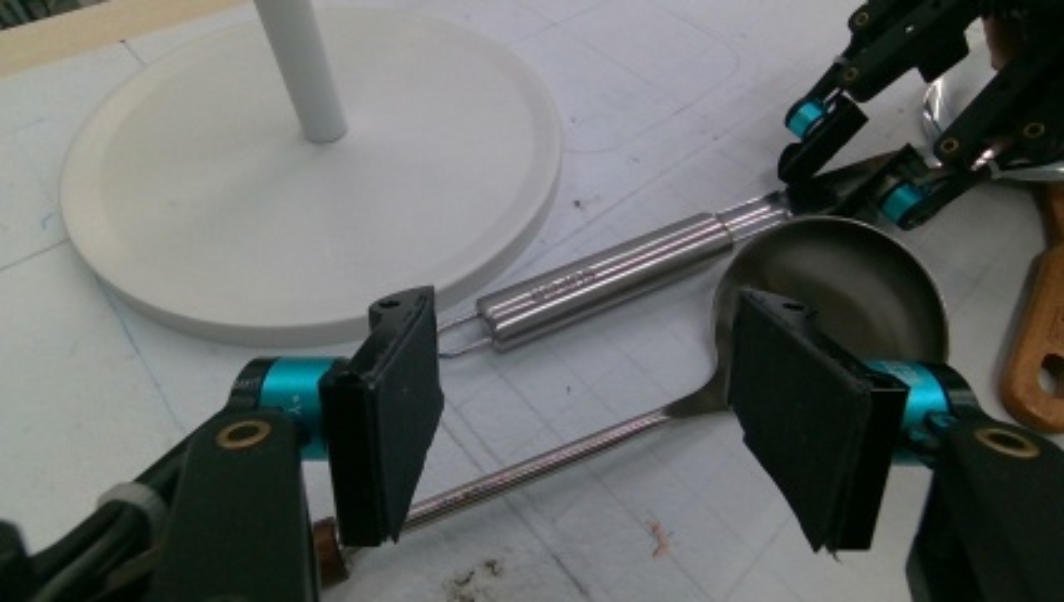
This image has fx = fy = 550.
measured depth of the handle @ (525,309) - 192 mm
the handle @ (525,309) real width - 19 mm
